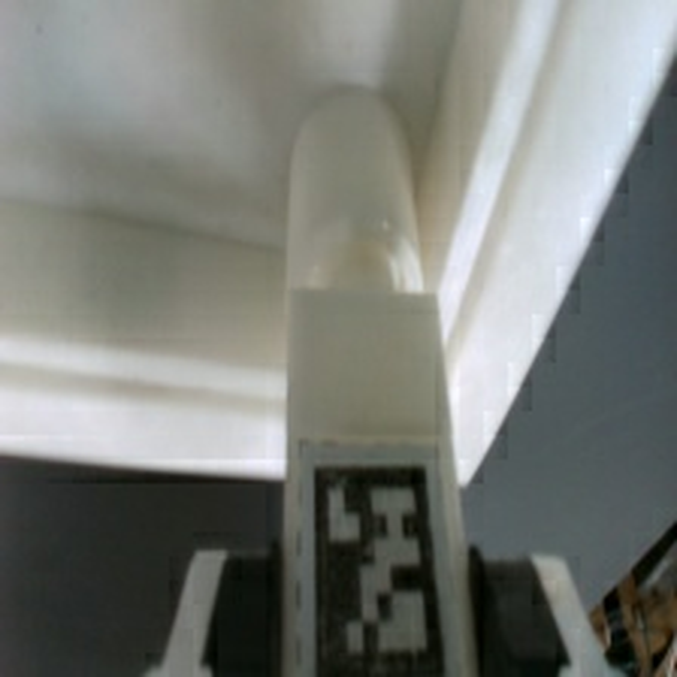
depth at the spot at (x=566, y=590) (cm): 7.7
true distance the spot at (x=61, y=222) to the spot at (x=524, y=312) (cm): 12.2
the spot at (x=61, y=222) depth from viewpoint (cm): 12.9
distance camera to the spot at (x=152, y=569) (cm): 24.1
depth at the spot at (x=524, y=312) (cm): 11.8
the spot at (x=119, y=427) distance to camera (cm): 13.3
the spot at (x=161, y=113) range from camera (cm): 11.9
